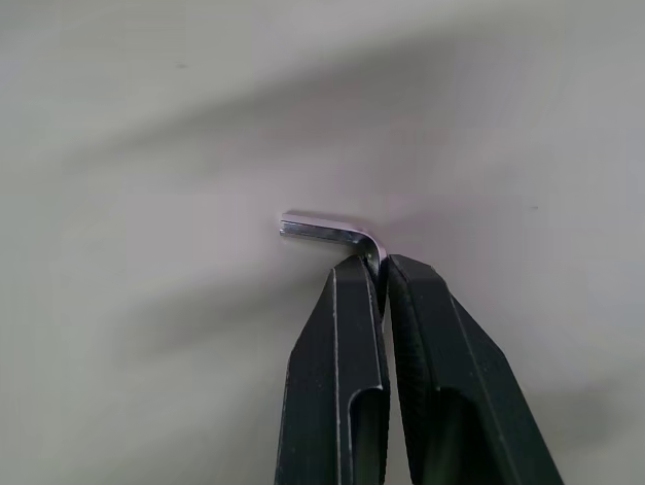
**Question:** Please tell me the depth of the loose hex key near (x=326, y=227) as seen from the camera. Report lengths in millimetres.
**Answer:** About 102 mm.

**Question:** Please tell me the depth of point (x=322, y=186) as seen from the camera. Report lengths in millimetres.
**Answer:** About 106 mm.

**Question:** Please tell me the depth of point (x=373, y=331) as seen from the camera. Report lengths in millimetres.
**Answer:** About 67 mm.

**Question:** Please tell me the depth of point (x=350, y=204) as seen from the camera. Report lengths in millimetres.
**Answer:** About 105 mm.

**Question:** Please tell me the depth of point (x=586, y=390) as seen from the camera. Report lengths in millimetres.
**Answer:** About 95 mm.

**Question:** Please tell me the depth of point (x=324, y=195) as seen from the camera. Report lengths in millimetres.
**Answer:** About 105 mm.

